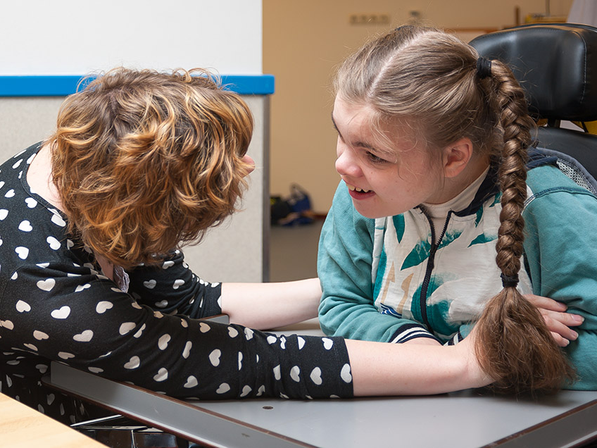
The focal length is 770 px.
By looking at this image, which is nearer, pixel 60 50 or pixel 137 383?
pixel 137 383

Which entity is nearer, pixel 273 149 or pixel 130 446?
pixel 130 446

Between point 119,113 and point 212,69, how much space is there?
1.53 meters

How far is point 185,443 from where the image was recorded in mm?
916

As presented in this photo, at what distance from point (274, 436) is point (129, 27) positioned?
1.79 meters

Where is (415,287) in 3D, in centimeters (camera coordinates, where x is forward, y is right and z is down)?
(113, 17, 9)

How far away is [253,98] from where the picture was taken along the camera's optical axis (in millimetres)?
2442

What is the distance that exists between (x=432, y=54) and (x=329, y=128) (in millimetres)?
5648

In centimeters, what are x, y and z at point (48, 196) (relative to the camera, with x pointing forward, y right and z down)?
(96, -31, -3)

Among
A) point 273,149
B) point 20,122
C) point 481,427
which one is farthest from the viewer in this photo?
point 273,149

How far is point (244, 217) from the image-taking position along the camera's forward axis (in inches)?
96.8

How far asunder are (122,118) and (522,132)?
0.48 metres

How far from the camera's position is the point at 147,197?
87 cm

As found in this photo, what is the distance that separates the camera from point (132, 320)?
908mm

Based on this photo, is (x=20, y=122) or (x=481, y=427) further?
(x=20, y=122)

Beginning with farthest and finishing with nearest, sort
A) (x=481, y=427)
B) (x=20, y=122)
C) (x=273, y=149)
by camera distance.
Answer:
(x=273, y=149), (x=20, y=122), (x=481, y=427)

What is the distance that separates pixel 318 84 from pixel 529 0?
1798mm

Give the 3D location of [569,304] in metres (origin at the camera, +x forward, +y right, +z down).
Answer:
(1.01, 0.35, 0.10)

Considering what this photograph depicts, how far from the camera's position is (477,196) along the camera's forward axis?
107cm

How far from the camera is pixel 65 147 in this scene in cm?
91

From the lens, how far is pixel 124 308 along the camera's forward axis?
91 centimetres

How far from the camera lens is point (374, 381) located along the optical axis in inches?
37.2

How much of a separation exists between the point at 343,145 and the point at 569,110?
1.59ft
